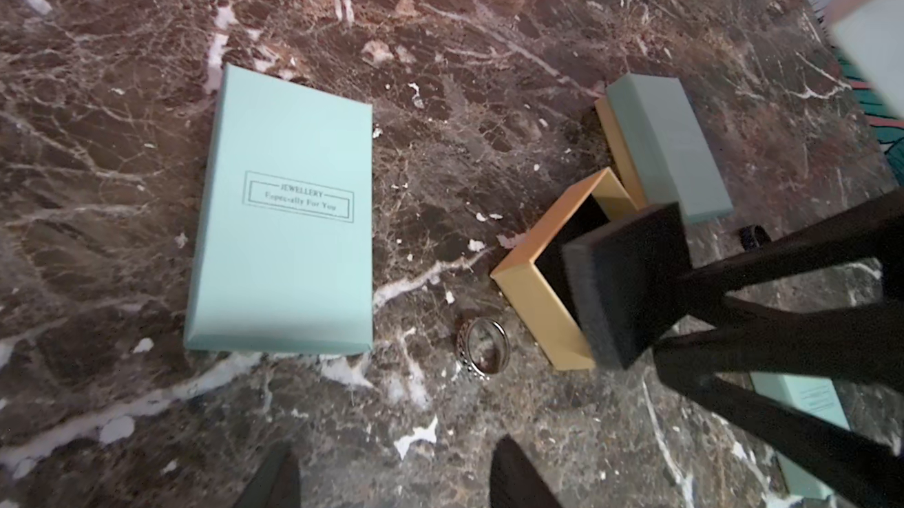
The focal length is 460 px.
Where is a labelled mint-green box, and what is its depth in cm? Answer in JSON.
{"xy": [277, 216], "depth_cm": 13.7}
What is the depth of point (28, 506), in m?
0.11
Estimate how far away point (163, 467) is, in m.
0.13
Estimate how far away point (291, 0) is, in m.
0.20
